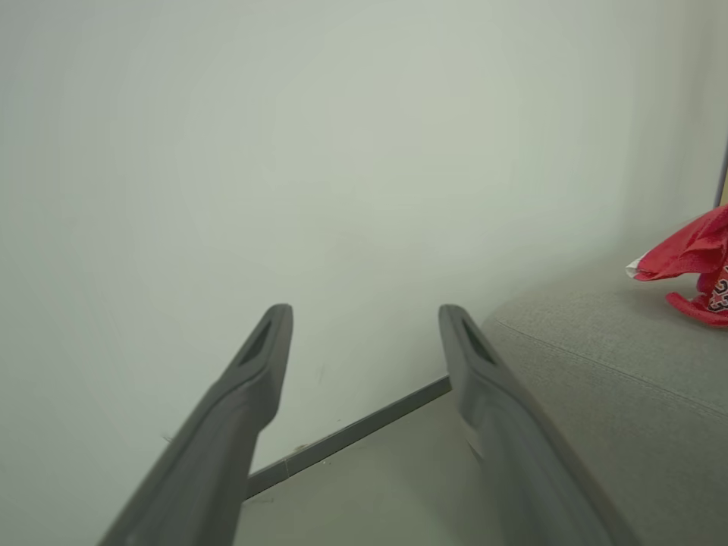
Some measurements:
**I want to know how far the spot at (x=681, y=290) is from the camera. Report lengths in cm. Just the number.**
46.6

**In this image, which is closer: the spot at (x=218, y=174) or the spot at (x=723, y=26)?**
spot at (x=218, y=174)

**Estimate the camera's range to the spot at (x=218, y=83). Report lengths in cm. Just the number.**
51.2

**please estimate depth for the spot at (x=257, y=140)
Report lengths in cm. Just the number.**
55.4

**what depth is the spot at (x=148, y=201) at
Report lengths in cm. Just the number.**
50.3

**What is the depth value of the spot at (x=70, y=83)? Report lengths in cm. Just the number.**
43.5

